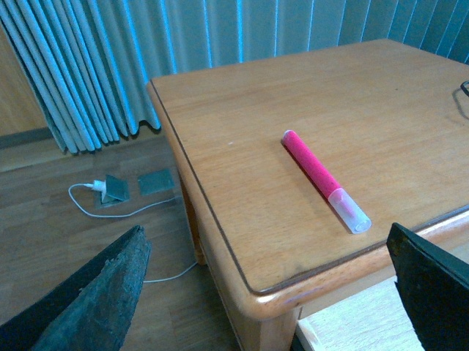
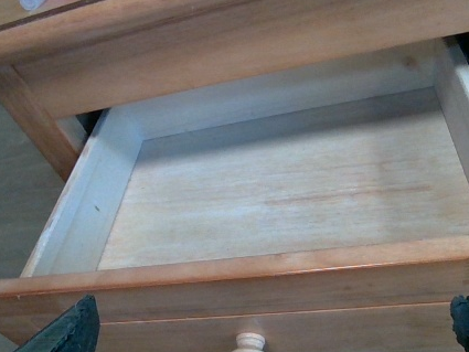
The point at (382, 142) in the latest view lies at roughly 418 mm from the camera.
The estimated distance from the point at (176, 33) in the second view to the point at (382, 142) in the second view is 214 mm.
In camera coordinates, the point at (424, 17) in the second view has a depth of 320 mm.
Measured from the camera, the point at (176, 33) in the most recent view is 341 mm away.
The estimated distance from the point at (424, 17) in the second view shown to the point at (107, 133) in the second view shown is 310 mm.
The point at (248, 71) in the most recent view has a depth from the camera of 360 mm.
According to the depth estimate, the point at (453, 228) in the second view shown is 329 mm from the camera.
